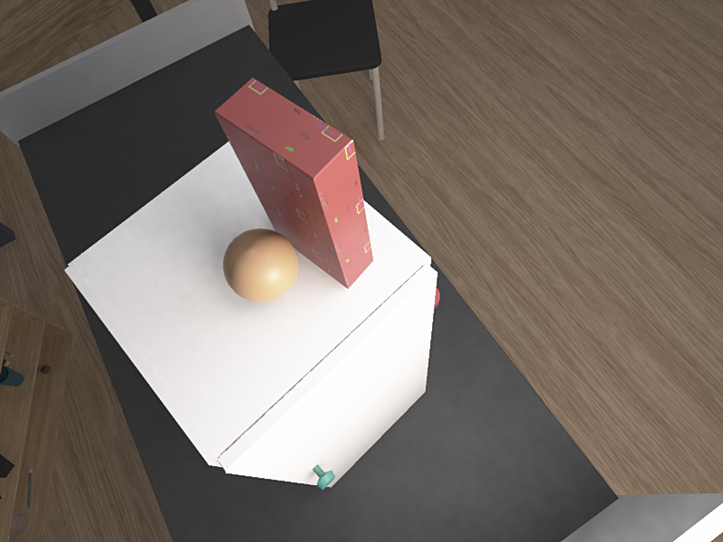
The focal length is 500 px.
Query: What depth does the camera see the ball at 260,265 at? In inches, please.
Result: About 16.6 inches.
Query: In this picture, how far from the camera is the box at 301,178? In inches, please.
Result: Around 12.7 inches.
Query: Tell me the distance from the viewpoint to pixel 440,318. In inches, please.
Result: I'd estimate 41.7 inches.
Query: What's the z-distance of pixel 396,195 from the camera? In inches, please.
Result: That's 87.2 inches.
